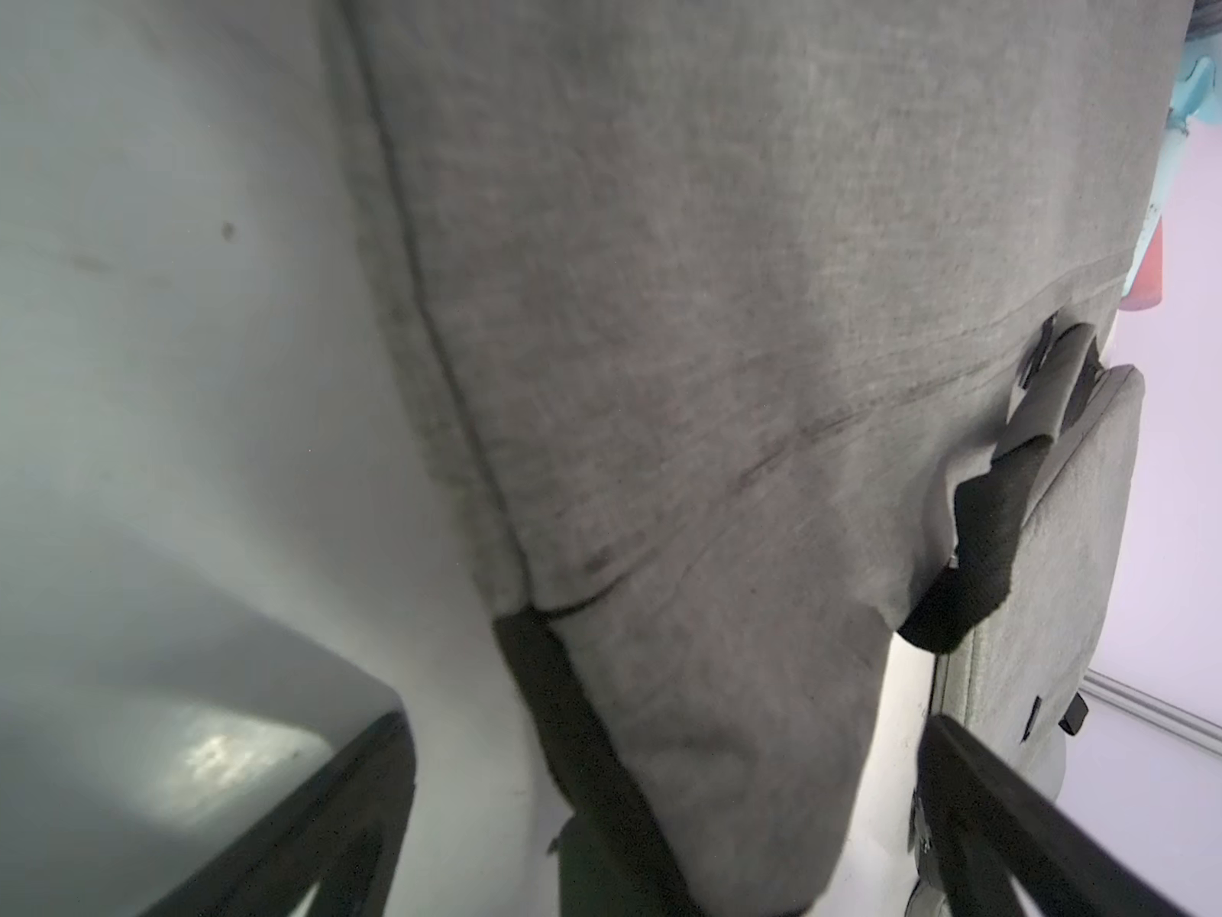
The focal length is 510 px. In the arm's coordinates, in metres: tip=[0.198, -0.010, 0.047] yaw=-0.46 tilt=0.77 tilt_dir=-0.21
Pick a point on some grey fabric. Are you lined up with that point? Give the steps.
Grey fabric: at (728, 237)
Going straight down, the gripper lands at: (577, 652)
Offset right in the image ≈ 0.015 m
Offset up in the image ≈ 0.083 m
Image right, in the arm's axes = (cos(yaw), sin(yaw)) = (cos(-0.46), sin(-0.46)) = (0.896, -0.444)
Image up, in the arm's axes = (-sin(yaw), cos(yaw)) = (0.444, 0.896)
Move = offset right · image right + offset up · image up = 0.015 · (0.896, -0.444) + 0.083 · (0.444, 0.896) = (0.050, 0.068) m
Goal = tip + move = (0.198, -0.010) + (0.050, 0.068) = (0.248, 0.058) m
Distance to move = √(0.050² + 0.068²) = 0.084 m
Lined up (within 0.02 m)? 0.084 ≥ 0.02, so no
